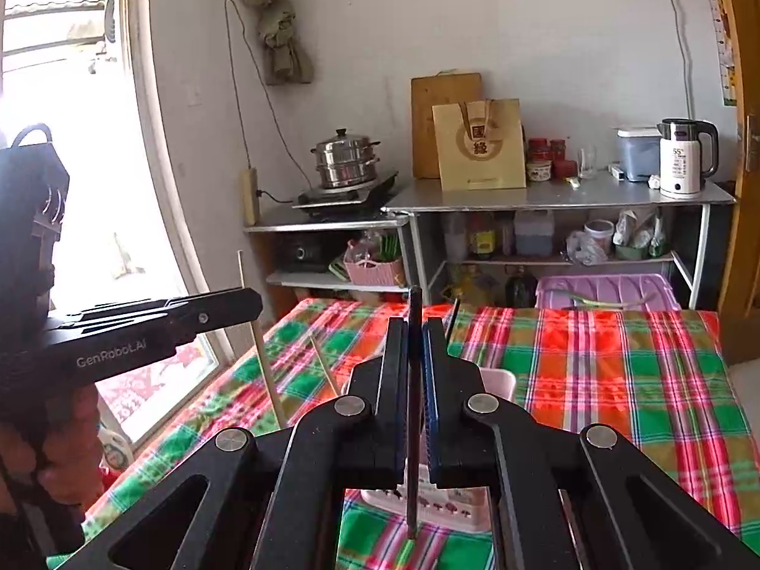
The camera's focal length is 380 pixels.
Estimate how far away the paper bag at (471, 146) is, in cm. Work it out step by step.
Actual size ≈ 30.4 cm
Edges: (437, 150), (522, 142)
Size in the image = √((522 - 437)² + (150 - 142)²) = 85 px
Depth = focal length × actual size / size in the image = 380 × 30.4 / 85 = 135.9 cm
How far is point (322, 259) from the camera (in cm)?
158.1
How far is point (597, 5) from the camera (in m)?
1.187
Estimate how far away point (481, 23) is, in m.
1.381
